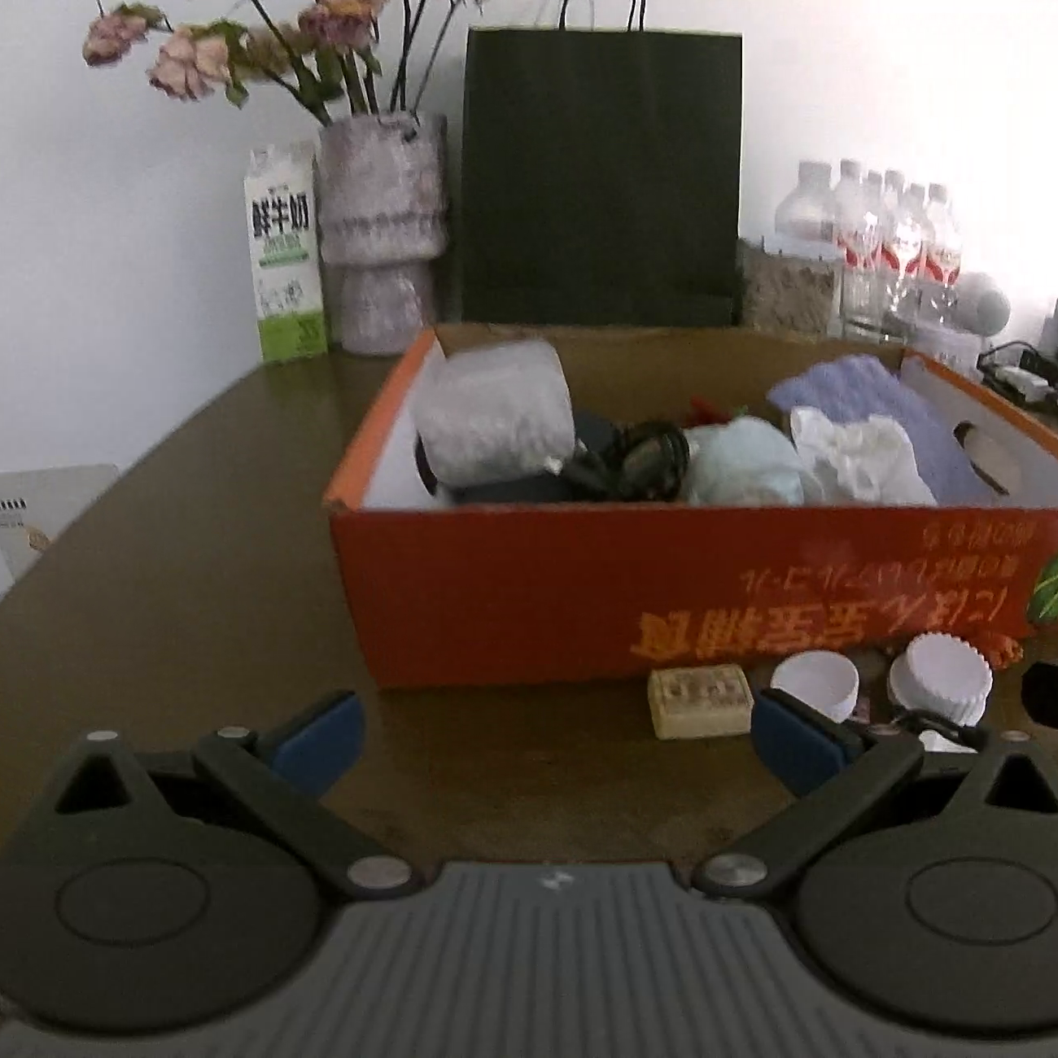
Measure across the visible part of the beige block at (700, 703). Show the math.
Real span ≈ 2.4 cm
Endpoints: (698, 666), (703, 738)
Apparent span = sqrt((703 - 698)^2 + (738 - 666)^2) = 72 px
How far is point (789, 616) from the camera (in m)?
0.189
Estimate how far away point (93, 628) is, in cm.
22.3
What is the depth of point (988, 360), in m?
0.607
